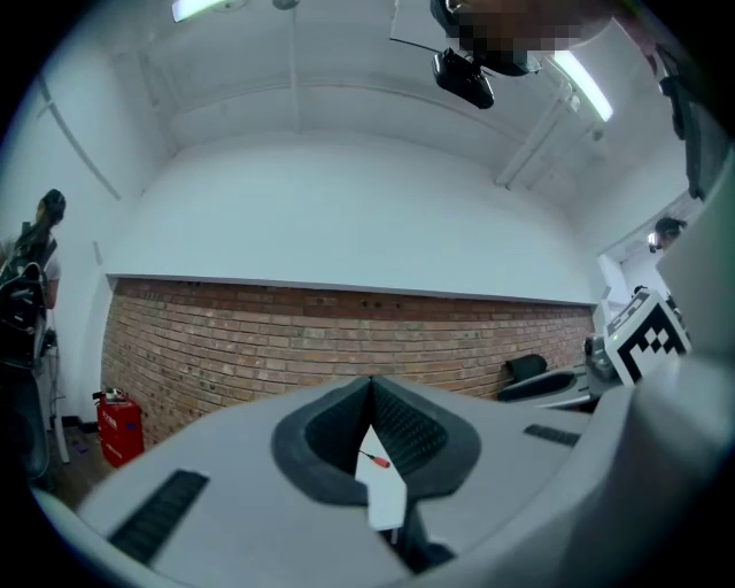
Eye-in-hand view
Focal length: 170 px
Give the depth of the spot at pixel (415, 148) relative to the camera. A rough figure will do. 140 cm
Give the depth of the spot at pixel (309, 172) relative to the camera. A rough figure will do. 106 cm
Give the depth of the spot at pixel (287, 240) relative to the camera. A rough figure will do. 85 cm
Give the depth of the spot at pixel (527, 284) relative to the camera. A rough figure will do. 104 cm
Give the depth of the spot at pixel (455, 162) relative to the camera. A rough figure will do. 145 cm
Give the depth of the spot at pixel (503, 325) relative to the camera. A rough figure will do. 104 cm
